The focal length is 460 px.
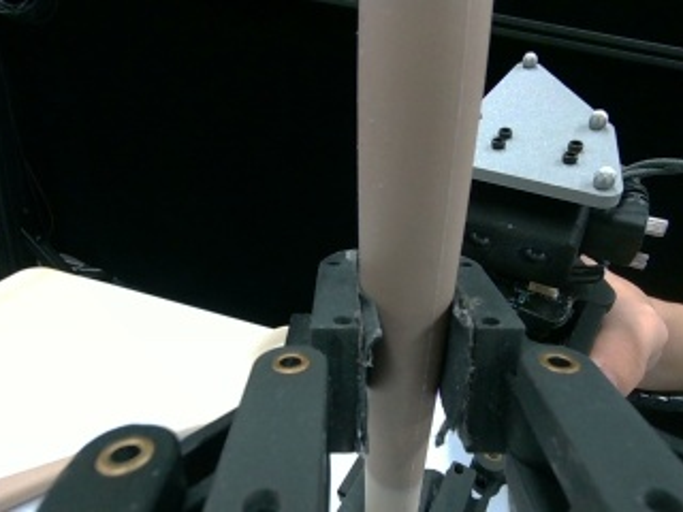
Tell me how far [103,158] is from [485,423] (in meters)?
1.348

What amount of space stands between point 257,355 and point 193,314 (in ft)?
0.335

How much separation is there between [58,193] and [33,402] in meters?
1.097

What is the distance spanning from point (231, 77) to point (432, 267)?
43.80 inches

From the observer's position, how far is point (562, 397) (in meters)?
0.063

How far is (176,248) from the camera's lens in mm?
1304

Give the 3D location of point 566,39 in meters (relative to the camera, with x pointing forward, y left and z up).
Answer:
(0.923, -0.460, 0.443)

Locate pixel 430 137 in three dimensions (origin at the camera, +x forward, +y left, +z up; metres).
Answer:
(0.070, -0.014, 0.018)

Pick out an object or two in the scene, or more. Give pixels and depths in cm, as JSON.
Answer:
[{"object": "beige spatula handle", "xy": [419, 193], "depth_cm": 7.4}]

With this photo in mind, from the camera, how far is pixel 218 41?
104.7 cm

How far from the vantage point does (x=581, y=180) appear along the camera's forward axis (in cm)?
13.3

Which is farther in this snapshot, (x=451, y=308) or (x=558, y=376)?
(x=451, y=308)

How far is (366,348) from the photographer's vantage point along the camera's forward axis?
0.271ft

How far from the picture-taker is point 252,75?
1068 millimetres

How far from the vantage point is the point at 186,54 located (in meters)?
1.071

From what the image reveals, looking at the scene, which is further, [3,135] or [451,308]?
[3,135]

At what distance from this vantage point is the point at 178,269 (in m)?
1.333

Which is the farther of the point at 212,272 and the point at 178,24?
the point at 212,272
